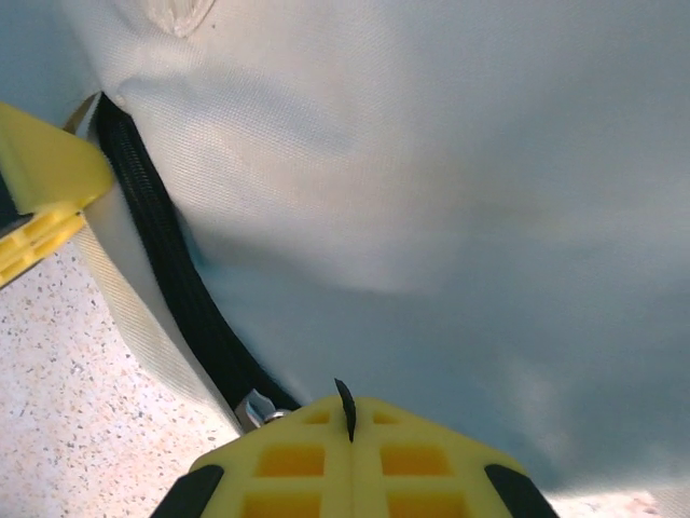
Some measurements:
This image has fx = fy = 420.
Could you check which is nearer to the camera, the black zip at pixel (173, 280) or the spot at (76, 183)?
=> The spot at (76, 183)
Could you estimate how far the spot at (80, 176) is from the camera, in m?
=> 0.129 m
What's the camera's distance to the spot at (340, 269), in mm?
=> 170 mm
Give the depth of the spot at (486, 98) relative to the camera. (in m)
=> 0.141 m
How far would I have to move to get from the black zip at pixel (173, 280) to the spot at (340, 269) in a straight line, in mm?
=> 69 mm
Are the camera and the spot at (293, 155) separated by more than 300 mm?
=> No
